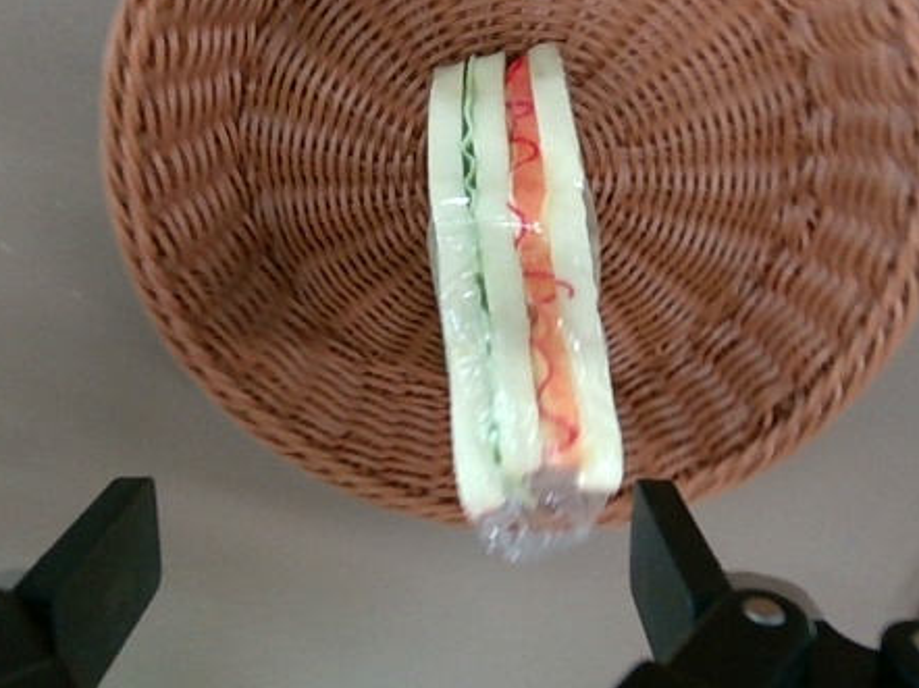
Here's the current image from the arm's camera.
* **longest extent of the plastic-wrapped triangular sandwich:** 16.0 cm
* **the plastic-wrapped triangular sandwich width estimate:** 5.0 cm
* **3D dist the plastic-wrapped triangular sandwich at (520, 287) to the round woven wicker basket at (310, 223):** 11.5 cm
